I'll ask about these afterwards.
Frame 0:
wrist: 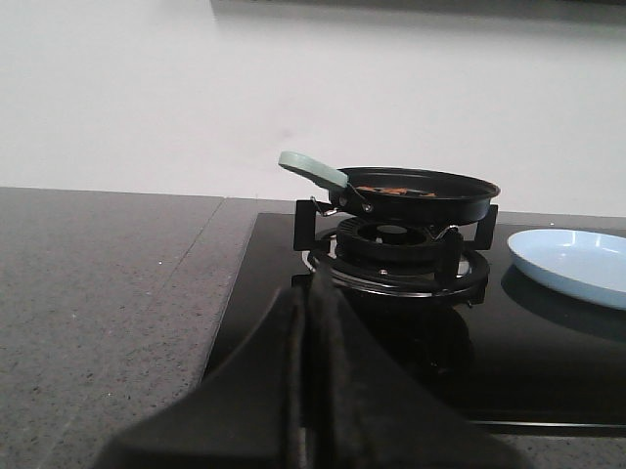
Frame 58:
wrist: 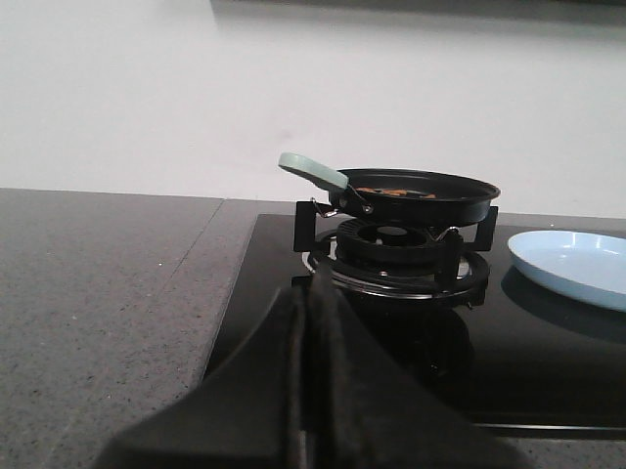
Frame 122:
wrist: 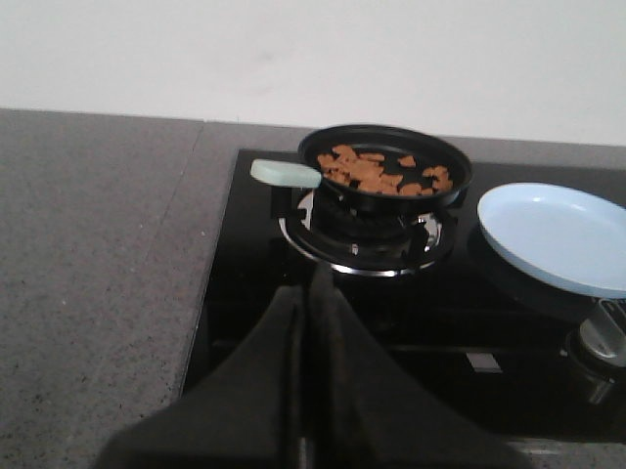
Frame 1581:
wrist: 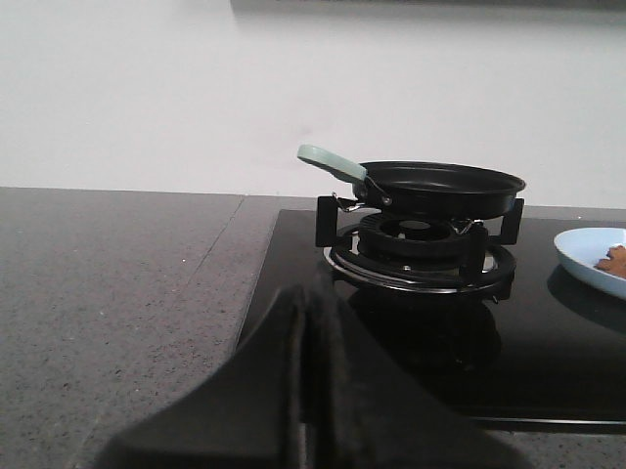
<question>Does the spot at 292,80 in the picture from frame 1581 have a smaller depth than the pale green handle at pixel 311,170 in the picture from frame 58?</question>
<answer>no</answer>
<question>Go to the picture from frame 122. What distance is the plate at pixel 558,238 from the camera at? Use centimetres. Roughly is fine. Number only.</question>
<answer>51</answer>
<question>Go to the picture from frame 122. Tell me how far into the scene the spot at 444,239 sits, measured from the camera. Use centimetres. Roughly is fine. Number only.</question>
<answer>48</answer>
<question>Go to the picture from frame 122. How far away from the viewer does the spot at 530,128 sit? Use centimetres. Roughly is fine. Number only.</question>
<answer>76</answer>
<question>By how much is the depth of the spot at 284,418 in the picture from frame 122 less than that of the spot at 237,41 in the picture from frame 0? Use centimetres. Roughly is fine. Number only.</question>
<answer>62</answer>
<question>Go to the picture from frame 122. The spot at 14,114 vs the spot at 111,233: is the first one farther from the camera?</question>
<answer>yes</answer>
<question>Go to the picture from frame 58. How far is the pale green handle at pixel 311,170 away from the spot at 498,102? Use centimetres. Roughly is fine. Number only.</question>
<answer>48</answer>
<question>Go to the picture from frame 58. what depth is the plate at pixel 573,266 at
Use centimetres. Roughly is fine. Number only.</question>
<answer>51</answer>
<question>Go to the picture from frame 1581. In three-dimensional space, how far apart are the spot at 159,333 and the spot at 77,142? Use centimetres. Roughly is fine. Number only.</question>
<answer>50</answer>
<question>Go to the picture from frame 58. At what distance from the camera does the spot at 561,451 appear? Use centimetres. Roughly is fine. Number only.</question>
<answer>25</answer>
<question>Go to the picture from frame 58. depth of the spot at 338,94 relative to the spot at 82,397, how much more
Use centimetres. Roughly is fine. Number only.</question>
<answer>44</answer>
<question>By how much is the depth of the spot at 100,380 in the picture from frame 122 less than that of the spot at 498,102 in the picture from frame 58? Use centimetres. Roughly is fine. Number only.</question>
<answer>39</answer>
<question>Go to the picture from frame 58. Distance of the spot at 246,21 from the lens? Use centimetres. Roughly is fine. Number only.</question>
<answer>68</answer>
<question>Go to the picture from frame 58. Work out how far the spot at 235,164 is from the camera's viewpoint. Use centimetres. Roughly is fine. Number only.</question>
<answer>73</answer>
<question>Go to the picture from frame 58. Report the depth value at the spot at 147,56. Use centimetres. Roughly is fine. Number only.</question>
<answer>68</answer>
